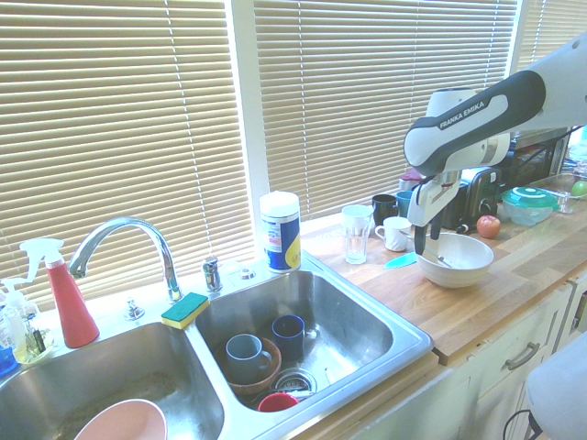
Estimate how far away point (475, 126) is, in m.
0.500
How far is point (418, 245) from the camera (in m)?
0.797
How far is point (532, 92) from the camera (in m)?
0.427
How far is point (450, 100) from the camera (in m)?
0.655
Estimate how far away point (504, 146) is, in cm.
60.4
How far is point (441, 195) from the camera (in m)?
0.763
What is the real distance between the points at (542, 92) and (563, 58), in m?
0.040
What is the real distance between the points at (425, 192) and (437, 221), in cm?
17.4
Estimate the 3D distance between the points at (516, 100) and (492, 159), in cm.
19.4
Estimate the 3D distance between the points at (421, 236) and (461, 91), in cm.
29.8
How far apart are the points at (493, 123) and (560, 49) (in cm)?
10.1
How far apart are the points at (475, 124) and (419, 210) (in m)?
0.240
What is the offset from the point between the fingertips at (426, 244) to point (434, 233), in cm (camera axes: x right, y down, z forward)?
2.5, -2.5, 2.1
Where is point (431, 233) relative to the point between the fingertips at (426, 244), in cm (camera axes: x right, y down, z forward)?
2.0, -2.5, 2.6
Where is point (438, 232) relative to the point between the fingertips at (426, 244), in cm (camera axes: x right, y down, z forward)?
3.3, -2.7, 1.2
